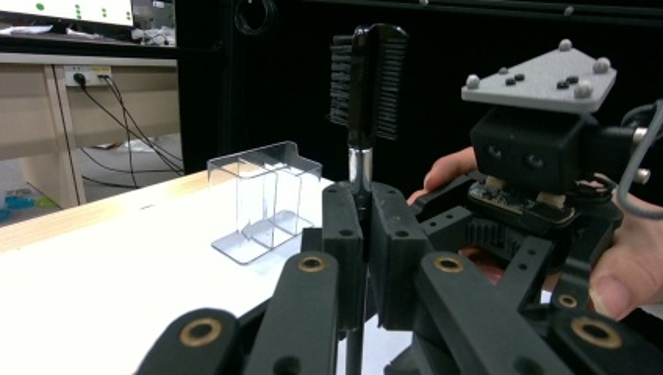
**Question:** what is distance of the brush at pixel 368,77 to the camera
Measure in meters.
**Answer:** 0.093 m

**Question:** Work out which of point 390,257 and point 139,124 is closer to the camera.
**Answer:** point 390,257

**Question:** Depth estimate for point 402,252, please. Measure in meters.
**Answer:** 0.078 m

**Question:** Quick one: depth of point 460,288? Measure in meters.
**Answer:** 0.063 m

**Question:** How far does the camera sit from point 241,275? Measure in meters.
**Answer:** 0.341 m

